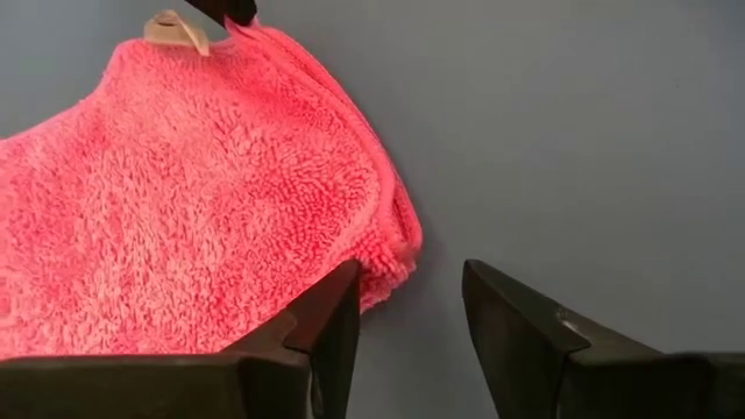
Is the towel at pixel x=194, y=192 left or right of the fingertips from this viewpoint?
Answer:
left
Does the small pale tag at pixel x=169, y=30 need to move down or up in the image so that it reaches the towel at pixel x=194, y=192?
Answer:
down
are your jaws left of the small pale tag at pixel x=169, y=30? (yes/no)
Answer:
no
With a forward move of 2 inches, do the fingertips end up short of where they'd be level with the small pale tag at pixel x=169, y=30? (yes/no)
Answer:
yes
